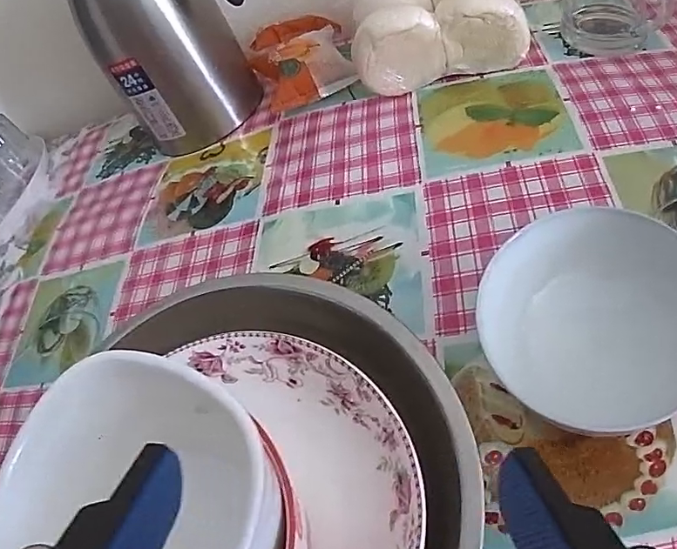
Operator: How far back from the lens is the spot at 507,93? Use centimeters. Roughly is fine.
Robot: It's 40 centimeters away.
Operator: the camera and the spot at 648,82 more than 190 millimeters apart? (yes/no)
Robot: yes
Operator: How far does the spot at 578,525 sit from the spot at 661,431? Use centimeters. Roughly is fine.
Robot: Roughly 19 centimeters.
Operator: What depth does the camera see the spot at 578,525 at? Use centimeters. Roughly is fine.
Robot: 8 centimeters from the camera.
